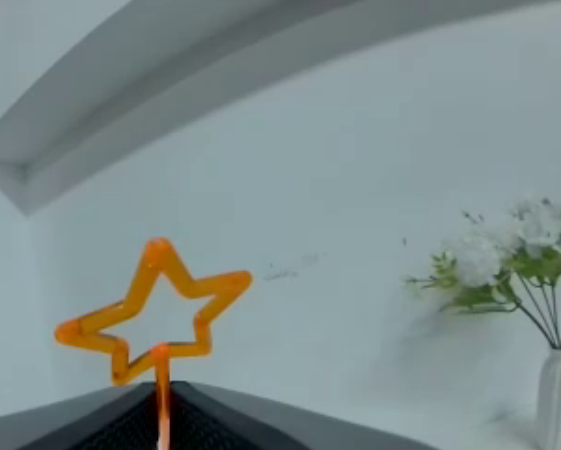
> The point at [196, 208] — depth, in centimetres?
44.9 centimetres
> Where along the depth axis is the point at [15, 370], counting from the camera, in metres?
0.369 metres
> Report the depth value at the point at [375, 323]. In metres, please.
0.395 metres
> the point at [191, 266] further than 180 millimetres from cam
yep
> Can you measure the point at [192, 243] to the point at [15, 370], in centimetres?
49.5 centimetres
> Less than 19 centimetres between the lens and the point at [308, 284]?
nope
